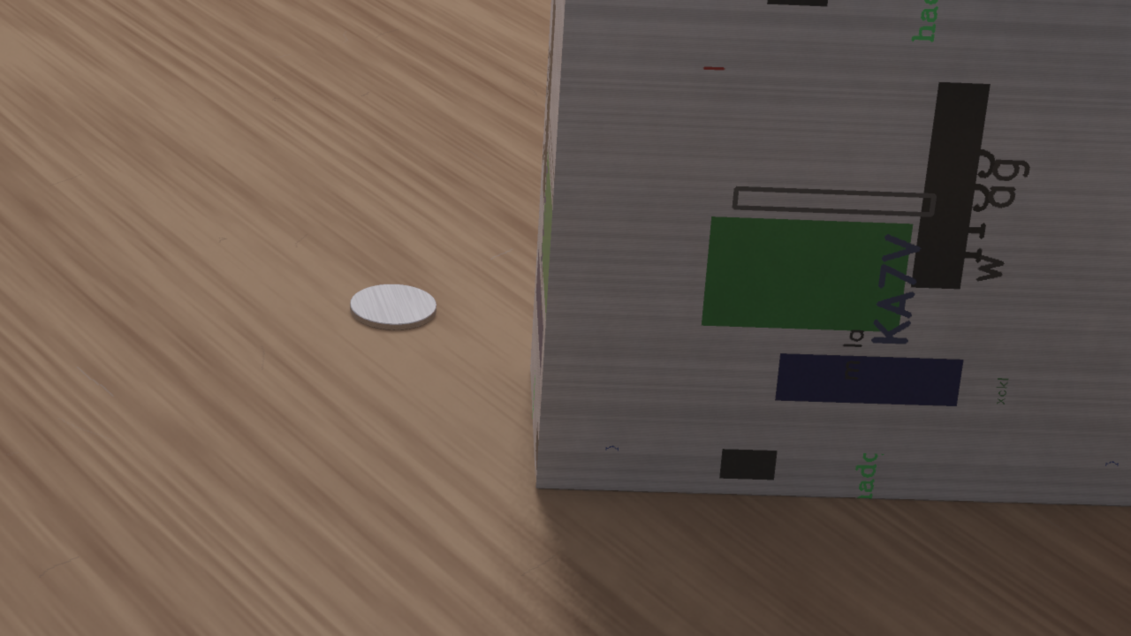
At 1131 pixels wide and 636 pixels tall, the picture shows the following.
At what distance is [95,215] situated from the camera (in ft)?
2.353

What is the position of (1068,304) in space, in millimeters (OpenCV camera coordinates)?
(118, -3, 578)

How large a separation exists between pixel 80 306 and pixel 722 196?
19.9 cm

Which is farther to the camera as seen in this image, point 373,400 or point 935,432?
point 373,400

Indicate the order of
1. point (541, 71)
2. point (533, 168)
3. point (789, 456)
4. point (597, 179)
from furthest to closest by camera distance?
1. point (541, 71)
2. point (533, 168)
3. point (789, 456)
4. point (597, 179)

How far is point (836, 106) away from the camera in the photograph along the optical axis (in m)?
0.552

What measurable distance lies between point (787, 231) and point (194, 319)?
181mm

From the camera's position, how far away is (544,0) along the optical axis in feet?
2.937

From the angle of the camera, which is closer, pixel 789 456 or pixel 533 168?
pixel 789 456

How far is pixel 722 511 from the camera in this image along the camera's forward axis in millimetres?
593

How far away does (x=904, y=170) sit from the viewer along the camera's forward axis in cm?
56.0

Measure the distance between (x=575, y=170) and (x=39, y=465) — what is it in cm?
15.1

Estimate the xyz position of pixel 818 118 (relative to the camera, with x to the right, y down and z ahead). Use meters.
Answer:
(0.057, -0.045, 0.553)

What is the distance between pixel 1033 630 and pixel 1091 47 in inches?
5.17

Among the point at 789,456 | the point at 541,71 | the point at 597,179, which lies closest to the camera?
the point at 597,179

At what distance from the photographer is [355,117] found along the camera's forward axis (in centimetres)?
79.1

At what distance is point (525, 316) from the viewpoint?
676mm

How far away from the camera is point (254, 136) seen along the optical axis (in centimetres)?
77.3

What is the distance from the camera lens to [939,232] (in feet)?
1.862

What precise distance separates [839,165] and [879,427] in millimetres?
70

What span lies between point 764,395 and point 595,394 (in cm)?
4.0

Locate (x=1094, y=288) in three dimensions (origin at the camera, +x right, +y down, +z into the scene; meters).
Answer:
(0.123, -0.007, 0.576)

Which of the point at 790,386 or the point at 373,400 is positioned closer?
the point at 790,386
